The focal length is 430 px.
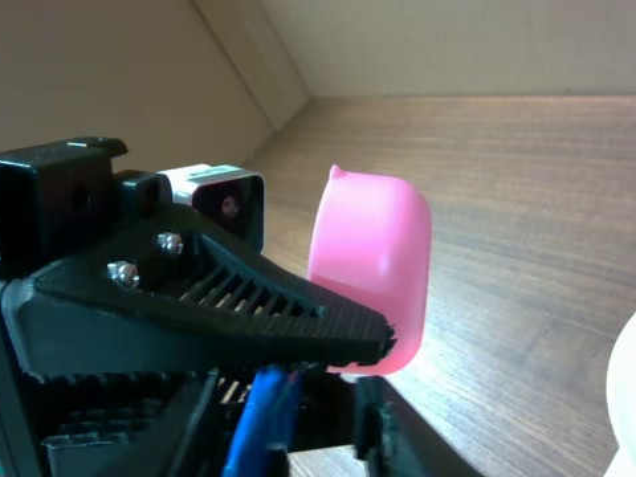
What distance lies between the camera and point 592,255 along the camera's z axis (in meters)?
0.37

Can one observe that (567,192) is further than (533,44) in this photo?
No

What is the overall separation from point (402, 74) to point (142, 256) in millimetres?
650

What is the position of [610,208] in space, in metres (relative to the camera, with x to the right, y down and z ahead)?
(0.260, -0.027, 0.396)

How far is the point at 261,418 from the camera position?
3.94 inches

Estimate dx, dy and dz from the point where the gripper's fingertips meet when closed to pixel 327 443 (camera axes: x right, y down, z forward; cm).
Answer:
(0.8, 1.7, 1.4)

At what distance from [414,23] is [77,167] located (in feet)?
1.91

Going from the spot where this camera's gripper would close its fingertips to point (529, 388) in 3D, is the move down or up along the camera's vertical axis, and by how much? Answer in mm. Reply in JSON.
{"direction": "down", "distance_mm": 77}

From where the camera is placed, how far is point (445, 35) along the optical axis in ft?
1.88

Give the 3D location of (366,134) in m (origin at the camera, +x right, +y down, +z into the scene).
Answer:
(0.076, -0.166, 0.689)

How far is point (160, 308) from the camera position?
0.301 ft

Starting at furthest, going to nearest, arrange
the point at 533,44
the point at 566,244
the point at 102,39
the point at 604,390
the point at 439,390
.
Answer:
the point at 102,39 > the point at 533,44 > the point at 566,244 > the point at 439,390 > the point at 604,390

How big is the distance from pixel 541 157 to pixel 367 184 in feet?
1.34

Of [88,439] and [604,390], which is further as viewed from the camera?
[604,390]

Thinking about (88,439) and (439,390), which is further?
(439,390)

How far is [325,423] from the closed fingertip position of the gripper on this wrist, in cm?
2.2

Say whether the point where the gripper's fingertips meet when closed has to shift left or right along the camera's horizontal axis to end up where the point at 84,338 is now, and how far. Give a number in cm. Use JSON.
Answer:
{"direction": "left", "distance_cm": 4.3}

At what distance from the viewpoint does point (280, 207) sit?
26.38 inches

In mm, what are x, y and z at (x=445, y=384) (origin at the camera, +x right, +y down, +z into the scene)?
(104, 120, 358)

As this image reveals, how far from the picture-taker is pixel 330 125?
773 millimetres

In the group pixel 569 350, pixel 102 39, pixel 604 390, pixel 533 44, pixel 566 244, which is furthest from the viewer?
pixel 102 39

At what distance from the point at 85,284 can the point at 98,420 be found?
4.0 cm

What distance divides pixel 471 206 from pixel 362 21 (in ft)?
1.16

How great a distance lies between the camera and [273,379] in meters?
0.10

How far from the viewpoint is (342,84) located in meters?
0.80

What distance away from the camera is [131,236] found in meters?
0.12

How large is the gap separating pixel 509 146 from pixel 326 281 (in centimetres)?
45.6
